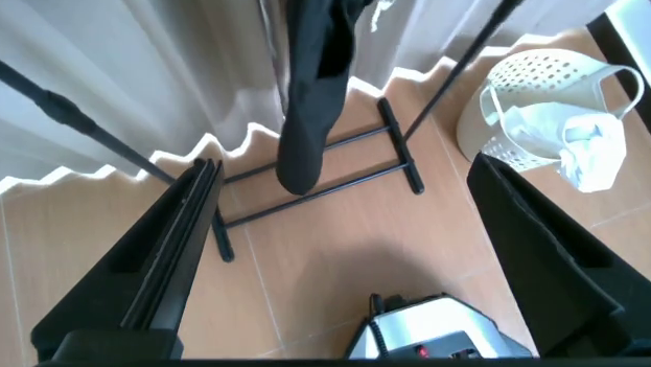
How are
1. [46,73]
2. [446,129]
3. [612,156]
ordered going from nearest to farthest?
[46,73] < [612,156] < [446,129]

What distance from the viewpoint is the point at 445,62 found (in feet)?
4.553

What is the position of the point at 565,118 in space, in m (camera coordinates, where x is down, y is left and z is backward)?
(-0.205, -0.759, -1.079)

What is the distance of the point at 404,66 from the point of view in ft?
4.490

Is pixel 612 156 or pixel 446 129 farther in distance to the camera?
pixel 446 129

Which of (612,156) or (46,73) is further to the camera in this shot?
(612,156)

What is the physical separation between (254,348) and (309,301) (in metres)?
0.246

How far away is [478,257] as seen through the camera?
1266mm

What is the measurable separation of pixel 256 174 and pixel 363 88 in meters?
0.569

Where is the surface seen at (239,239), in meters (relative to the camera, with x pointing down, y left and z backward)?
(0.217, 0.328, -1.300)

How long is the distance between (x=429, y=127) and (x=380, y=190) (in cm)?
35.5

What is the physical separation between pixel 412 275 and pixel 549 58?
894mm

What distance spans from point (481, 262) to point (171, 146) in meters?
1.227

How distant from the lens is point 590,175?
1012 mm

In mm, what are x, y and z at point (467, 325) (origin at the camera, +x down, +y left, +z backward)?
(390, -389, -932)

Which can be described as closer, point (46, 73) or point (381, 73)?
point (46, 73)

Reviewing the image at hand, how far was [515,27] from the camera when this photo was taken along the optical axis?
4.062ft

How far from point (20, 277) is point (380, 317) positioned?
1.308 meters

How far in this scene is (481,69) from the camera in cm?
149.5

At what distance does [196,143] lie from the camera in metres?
1.317

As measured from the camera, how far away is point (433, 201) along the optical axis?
4.385 feet

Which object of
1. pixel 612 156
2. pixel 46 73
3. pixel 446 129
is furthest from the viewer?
pixel 446 129

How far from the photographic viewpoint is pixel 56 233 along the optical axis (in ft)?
4.201
